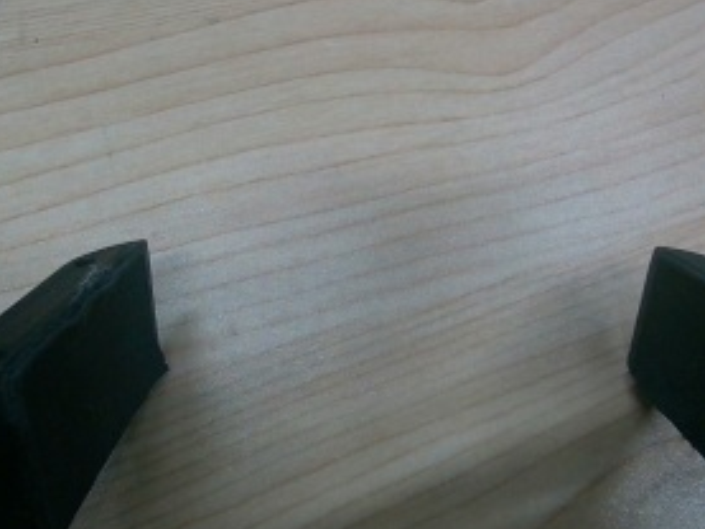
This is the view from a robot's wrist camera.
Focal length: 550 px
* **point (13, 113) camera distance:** 12.2 centimeters
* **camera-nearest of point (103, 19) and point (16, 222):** point (16, 222)
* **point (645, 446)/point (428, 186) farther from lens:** point (428, 186)
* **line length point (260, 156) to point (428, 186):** 3.7 centimeters
